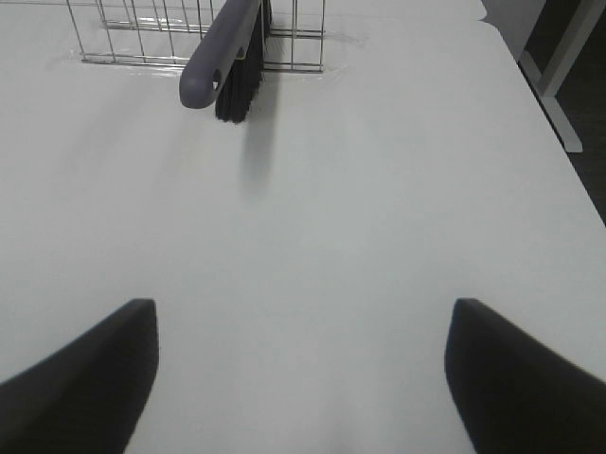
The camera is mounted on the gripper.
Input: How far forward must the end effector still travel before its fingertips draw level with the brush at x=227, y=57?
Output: 307 mm
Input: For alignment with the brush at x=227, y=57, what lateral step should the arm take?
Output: 55 mm left
